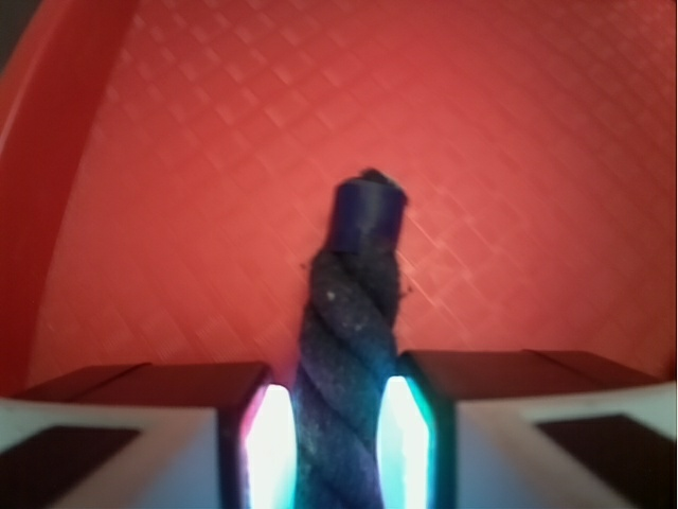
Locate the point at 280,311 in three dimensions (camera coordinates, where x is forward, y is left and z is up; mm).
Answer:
(73, 9, -11)

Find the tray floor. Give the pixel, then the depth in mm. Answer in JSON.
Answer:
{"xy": [530, 159], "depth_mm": 78}

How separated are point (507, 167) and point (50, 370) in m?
0.110

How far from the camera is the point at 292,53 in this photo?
85 mm

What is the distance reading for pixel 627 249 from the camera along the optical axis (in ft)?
0.240

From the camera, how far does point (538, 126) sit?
79 mm

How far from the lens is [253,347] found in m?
0.071

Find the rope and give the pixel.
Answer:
[344, 351]

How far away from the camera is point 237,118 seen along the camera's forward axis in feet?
0.270

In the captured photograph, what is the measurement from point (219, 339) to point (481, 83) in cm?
8.5

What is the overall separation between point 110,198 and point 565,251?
4.05 inches

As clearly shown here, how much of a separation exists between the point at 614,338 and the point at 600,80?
0.212ft

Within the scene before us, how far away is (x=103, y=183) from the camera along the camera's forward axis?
8.0 cm

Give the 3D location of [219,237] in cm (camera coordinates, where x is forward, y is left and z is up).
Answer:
(7.6, 2.2, 0.5)

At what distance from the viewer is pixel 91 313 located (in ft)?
0.240

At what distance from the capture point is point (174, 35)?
0.287 ft
